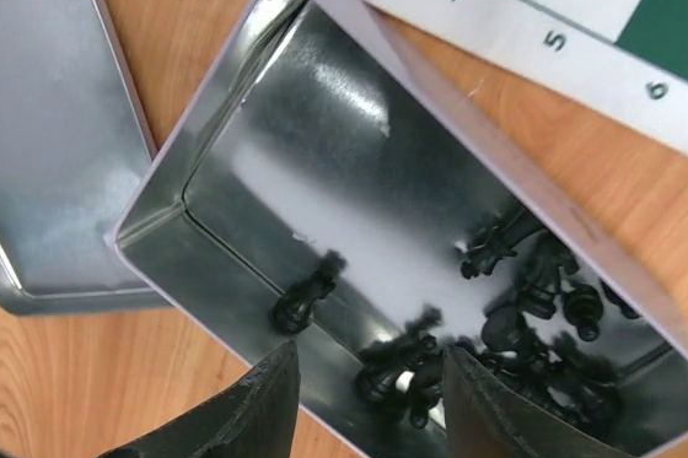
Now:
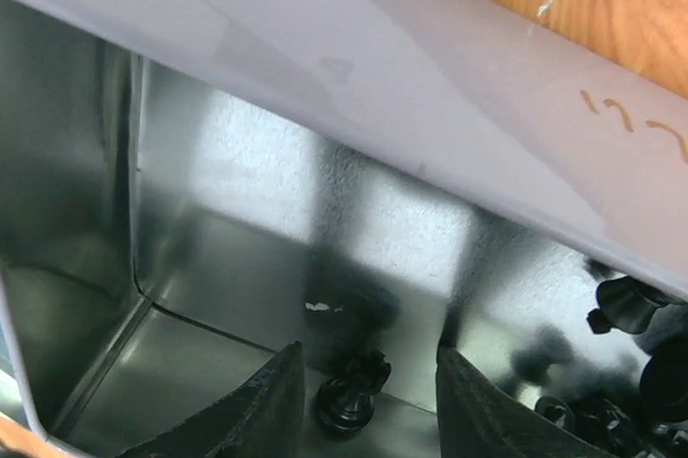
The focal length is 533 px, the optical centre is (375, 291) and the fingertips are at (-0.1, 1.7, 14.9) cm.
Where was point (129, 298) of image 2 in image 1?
[170, 200]
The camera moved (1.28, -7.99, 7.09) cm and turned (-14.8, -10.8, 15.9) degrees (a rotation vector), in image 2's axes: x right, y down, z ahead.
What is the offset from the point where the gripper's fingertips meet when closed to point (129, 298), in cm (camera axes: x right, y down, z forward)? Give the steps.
Same point in image 1: (170, 200)
Lens distortion: small
Without the rotation = (170, 200) rotated by (14.8, 10.8, -15.9) degrees = (233, 109)
Parallax in y = 109 - 298 = -189 px
Pixels from centre = 109 - 291 = -182 px
Depth = (focal length * move down - pixels from centre * move ahead) / parallax = (533 * (-7.99) - (-182) * 7.09) / (-189) = (-4258.67 - (-1290.38)) / (-189) = -2968.29 / (-189) = 15.7 cm
Right of the camera = (x - centre x) * depth / focal length = (129 - 375) * 15.7 / 533 = -7.2 cm
Down from the camera = (y - centre y) * depth / focal length = (298 - 291) * 15.7 / 533 = 0.2 cm
From the fingertips = (right, down, depth) - fingertips = (-7.2, 0.2, 15.7) - (-0.1, 1.7, 14.9) = (-7.1, -1.5, 0.8) cm
Between the fingers? no
